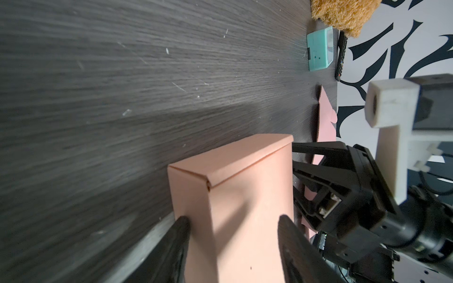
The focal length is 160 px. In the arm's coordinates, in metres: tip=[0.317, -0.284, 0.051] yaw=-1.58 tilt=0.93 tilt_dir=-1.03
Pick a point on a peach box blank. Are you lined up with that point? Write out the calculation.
Peach box blank: at (232, 185)
Where the gripper would land if lowered straight down: (231, 226)
Gap right in the picture ~ -0.002 m
Gap up in the picture ~ 0.024 m
Picture right, in the arm's axes = (cos(yaw), sin(yaw)) = (cos(-1.58), sin(-1.58)) = (-0.009, -1.000)
Picture up, in the arm's axes = (-sin(yaw), cos(yaw)) = (1.000, -0.009)
Move = gap right * picture right + gap up * picture up = -0.002 * (-0.009, -1.000) + 0.024 * (1.000, -0.009) = (0.024, 0.002) m
New position = tip + move = (0.317, -0.284) + (0.024, 0.002) = (0.341, -0.282) m
Distance to move = sqrt(0.024**2 + 0.002**2) = 0.024 m
Lined up (within 0.02 m)? 0.024 >= 0.02, so no
